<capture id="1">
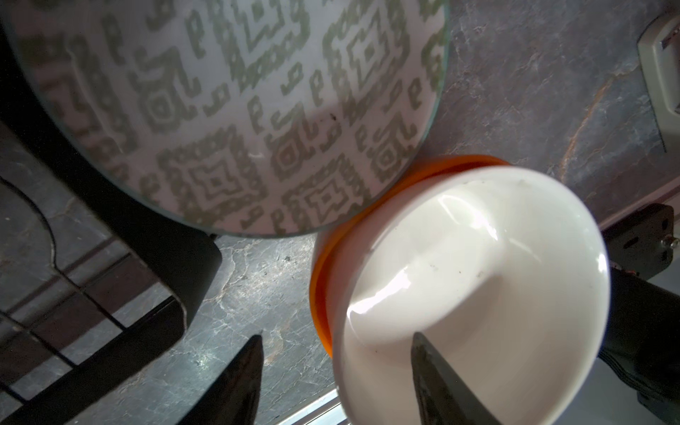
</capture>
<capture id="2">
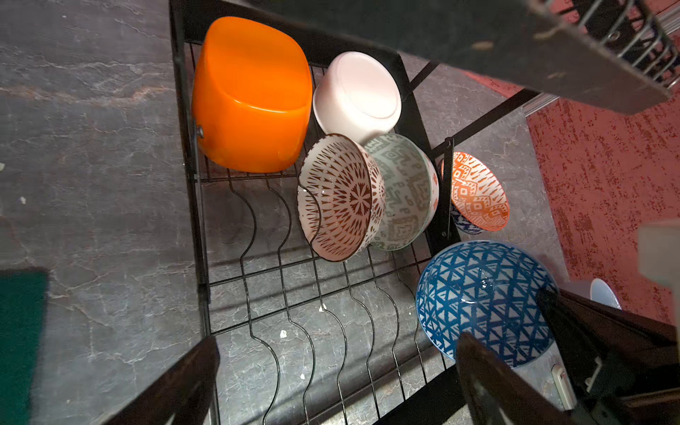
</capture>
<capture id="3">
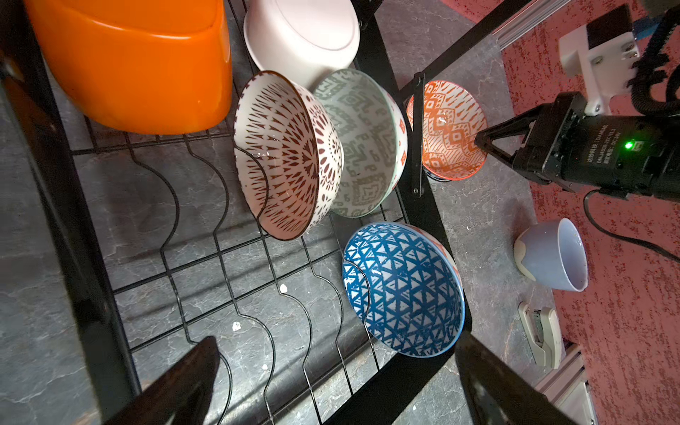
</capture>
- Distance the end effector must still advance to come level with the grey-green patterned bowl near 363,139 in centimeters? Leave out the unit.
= 19.5
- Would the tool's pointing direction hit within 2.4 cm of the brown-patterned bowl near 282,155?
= no
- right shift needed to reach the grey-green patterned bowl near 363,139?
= yes
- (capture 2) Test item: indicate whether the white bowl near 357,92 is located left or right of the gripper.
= right
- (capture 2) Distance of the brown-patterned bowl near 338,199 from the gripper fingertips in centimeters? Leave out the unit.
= 19.6
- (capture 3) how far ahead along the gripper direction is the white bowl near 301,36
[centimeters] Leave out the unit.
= 17.8
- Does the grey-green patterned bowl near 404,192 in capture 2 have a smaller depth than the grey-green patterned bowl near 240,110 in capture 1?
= no
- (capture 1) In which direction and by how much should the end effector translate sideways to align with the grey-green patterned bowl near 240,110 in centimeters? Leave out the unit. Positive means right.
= -4.3
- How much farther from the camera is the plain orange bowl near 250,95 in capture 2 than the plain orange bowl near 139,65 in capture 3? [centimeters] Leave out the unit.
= 5.1
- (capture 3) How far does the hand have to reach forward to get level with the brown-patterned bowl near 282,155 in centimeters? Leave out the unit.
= 16.4
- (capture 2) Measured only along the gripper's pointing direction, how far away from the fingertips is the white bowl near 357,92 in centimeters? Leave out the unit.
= 23.6
